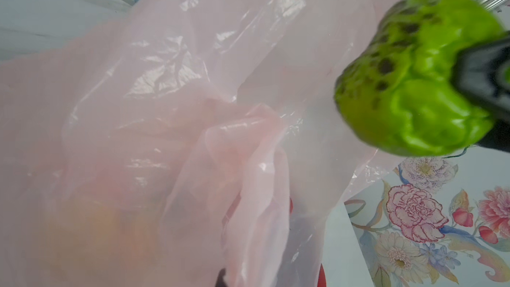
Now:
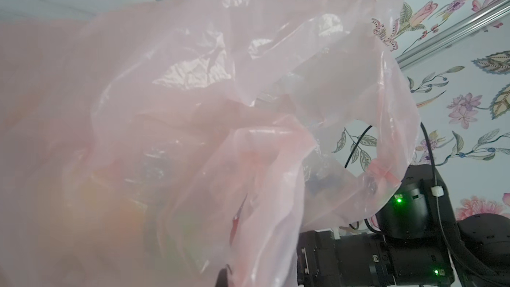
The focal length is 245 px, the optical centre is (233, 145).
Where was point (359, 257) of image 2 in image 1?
moved
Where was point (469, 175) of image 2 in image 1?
[491, 164]
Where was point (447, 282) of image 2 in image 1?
moved
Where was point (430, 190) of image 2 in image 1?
moved
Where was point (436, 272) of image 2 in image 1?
moved
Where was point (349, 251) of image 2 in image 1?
moved
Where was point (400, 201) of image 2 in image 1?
moved
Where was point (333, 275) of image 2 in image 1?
moved
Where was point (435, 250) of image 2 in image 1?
moved
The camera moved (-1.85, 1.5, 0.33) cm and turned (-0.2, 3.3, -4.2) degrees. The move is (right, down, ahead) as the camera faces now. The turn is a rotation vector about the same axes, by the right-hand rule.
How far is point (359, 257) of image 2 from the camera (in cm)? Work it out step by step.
Same point in image 1: it moved, so can't triangulate
Depth ≈ 28.0 cm
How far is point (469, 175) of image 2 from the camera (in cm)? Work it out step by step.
Same point in image 1: (491, 164)
Lens distortion: small
Corrected for the turn = (491, 164) rotated by (0.2, -3.3, 4.2) degrees = (461, 179)
Shift in x = 461 − 469 = -8 px, too small to triangulate
Depth ≈ 64.5 cm
